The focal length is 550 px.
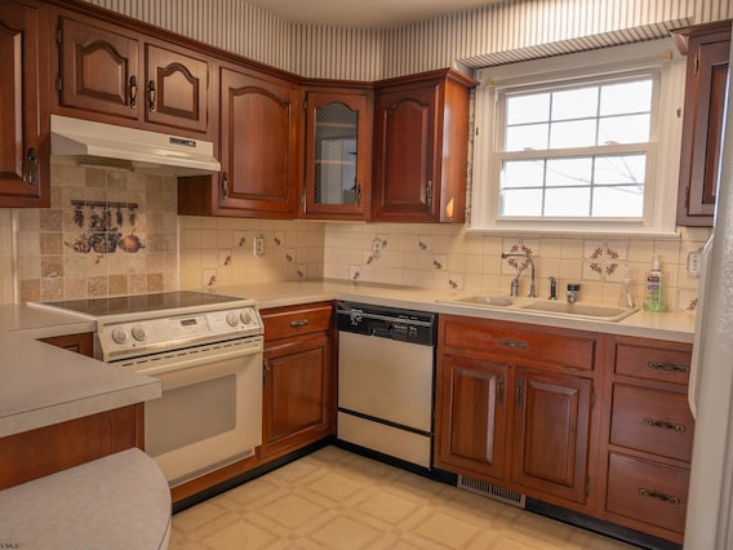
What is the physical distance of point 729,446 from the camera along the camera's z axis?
809 millimetres

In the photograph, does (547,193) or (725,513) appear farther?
(547,193)

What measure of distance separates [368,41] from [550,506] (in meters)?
2.82

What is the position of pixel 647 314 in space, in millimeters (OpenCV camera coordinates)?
(1295, 182, 2553)

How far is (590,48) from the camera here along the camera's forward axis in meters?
2.90

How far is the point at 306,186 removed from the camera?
10.8ft

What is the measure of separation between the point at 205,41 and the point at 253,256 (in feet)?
4.08

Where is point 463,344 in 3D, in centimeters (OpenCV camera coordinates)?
(47, 34, 268)

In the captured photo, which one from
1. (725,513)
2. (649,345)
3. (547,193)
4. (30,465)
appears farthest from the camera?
(547,193)

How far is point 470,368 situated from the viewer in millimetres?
2657

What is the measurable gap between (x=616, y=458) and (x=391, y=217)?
5.61 feet

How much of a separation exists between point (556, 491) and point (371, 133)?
2154mm

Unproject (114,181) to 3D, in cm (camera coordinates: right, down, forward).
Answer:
(-124, -46, 269)

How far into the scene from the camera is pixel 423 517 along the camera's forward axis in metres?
2.49

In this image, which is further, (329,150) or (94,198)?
(329,150)

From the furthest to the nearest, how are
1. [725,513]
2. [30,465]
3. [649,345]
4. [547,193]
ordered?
[547,193], [649,345], [30,465], [725,513]

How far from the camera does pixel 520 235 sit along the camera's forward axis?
3116 mm

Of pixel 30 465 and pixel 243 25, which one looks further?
pixel 243 25

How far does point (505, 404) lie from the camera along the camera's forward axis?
2565mm

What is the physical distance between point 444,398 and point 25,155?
2.12 m

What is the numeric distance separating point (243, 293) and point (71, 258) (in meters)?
0.84

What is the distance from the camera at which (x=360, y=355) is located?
3.03m

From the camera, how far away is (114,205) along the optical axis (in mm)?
2702
